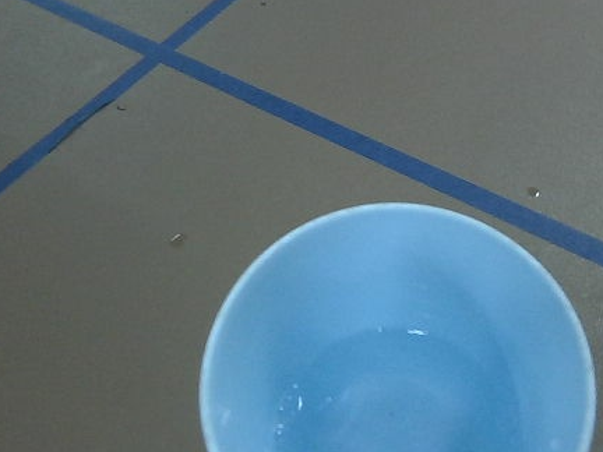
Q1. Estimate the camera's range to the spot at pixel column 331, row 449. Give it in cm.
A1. ~18.8 cm.

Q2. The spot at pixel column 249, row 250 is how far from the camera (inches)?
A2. ~9.7 in.

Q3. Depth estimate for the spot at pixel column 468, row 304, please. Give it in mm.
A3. ~162 mm.

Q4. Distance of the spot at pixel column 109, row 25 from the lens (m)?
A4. ~0.340 m.

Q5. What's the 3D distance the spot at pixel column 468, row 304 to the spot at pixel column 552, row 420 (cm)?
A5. ~3.5 cm.

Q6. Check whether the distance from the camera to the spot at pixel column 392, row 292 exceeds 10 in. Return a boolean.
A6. False

